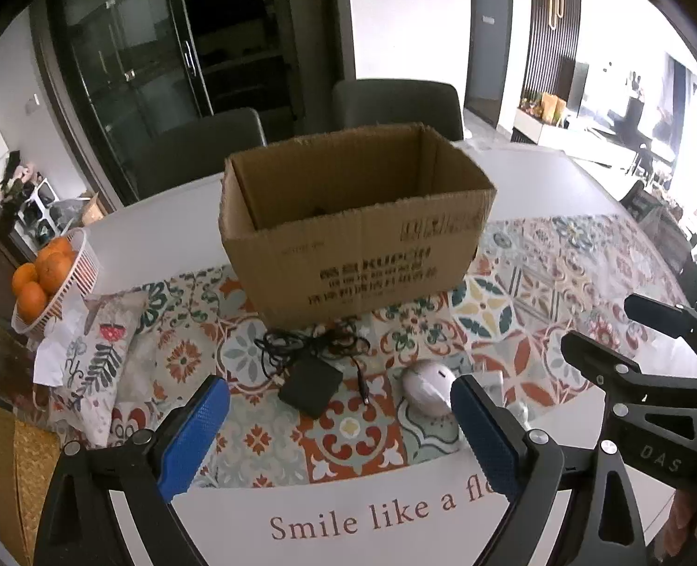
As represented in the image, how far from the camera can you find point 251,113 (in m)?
0.539

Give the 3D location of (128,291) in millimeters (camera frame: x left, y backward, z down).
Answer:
(360, -368, 8)

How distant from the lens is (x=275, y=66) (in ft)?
7.413

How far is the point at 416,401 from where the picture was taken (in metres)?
0.236

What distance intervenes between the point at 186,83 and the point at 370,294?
1.487 metres

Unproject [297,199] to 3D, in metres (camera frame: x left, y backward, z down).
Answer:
(0.063, -0.341, -0.104)

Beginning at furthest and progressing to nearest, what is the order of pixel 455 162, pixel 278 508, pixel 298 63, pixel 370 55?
1. pixel 298 63
2. pixel 370 55
3. pixel 455 162
4. pixel 278 508

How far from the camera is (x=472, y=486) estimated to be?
0.200 meters

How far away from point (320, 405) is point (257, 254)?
5.62 inches

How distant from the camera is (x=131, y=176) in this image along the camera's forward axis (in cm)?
129.4

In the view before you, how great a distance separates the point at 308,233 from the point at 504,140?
9.733ft

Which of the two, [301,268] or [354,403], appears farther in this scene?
[354,403]

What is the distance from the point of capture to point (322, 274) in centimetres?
24.4

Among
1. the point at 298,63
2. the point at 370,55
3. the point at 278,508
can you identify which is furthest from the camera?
the point at 298,63

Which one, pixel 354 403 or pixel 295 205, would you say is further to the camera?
pixel 295 205

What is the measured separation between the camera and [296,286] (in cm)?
24.8

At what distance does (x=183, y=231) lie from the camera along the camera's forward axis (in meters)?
0.445

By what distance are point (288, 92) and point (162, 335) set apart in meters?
1.512

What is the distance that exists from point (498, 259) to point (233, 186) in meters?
0.350

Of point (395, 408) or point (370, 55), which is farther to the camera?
point (370, 55)

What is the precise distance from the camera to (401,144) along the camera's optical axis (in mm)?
315

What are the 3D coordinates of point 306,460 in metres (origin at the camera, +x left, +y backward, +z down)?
(0.038, -0.228, 0.165)

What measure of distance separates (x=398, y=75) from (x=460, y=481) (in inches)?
59.95
